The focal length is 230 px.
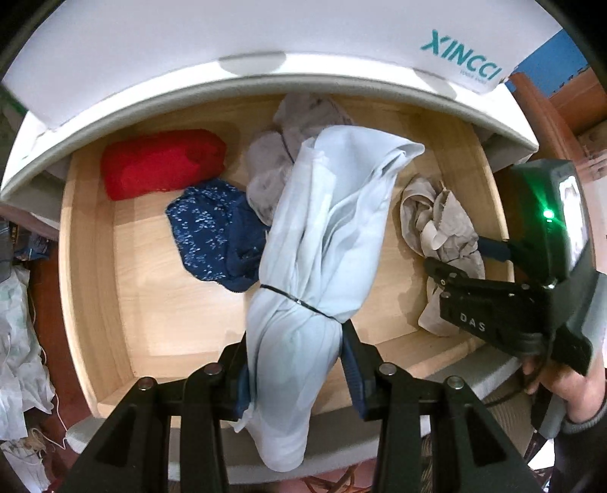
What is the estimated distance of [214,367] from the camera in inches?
3.17

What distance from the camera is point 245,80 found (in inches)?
4.12

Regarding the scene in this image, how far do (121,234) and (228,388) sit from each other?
0.256m

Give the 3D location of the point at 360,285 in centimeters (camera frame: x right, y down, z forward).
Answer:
(2.6, 1.1, 10.1)

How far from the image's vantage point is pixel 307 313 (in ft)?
0.303

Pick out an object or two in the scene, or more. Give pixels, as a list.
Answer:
- thin black band (299, 301)

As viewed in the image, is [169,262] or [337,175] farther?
[169,262]

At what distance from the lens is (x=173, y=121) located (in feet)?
0.793

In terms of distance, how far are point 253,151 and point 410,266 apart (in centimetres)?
22.6

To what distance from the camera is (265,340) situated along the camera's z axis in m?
0.091

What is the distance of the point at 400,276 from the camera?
0.269m

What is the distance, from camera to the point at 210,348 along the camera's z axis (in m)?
0.232

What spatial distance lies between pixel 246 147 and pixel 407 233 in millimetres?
222

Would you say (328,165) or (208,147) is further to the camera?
(208,147)

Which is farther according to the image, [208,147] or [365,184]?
[208,147]

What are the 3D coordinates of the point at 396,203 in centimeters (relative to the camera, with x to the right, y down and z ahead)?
(12.0, -7.2, 27.3)

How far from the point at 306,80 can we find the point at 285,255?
0.109 meters

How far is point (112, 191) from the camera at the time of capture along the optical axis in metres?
0.206
